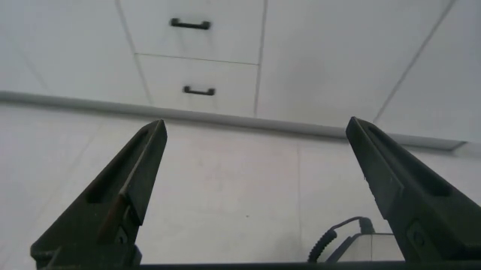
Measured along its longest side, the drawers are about 0.354 meters.
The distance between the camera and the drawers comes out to 0.754 meters.
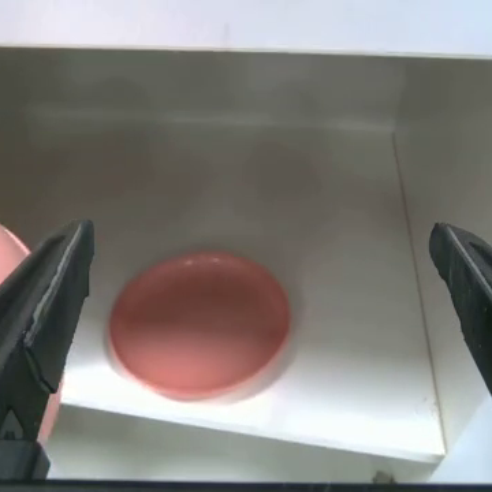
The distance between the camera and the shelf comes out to 0.379 meters.
